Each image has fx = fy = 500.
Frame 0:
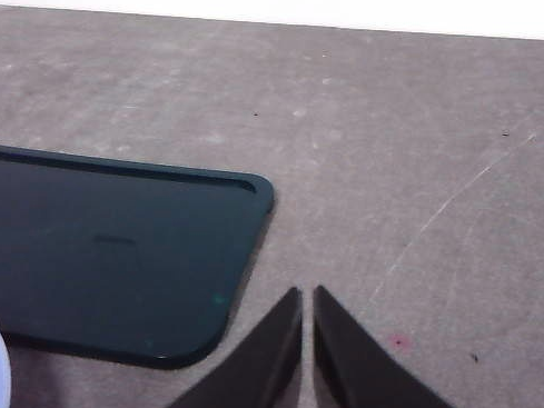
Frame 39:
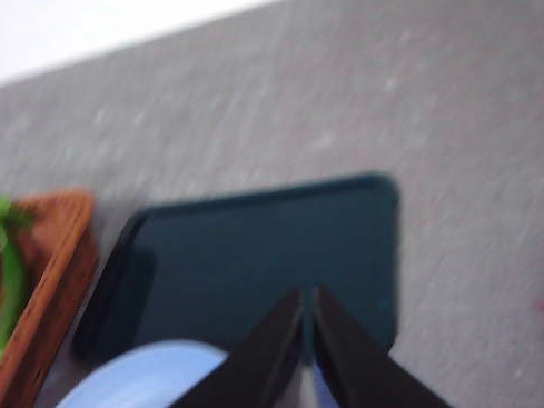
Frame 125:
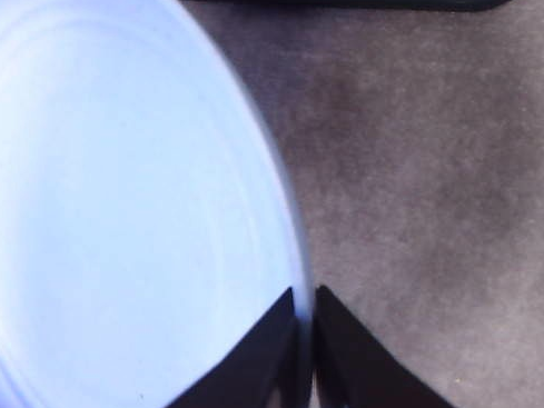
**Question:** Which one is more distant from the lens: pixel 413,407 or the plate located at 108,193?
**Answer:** the plate located at 108,193

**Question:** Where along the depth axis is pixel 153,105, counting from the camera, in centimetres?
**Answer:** 14.8 cm

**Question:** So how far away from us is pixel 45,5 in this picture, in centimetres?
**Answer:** 15.6 cm

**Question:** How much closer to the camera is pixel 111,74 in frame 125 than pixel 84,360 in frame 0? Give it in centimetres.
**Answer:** 9.7 cm

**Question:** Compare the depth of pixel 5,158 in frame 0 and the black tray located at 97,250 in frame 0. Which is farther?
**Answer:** pixel 5,158 in frame 0

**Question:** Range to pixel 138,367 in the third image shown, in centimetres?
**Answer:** 17.4 cm

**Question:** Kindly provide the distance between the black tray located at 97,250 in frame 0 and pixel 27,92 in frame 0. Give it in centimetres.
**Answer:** 27.4 cm

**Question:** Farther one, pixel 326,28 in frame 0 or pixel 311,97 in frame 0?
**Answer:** pixel 326,28 in frame 0

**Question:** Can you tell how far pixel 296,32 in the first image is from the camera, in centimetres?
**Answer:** 65.7 cm

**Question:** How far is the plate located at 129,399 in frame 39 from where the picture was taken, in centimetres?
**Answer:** 36.2 cm

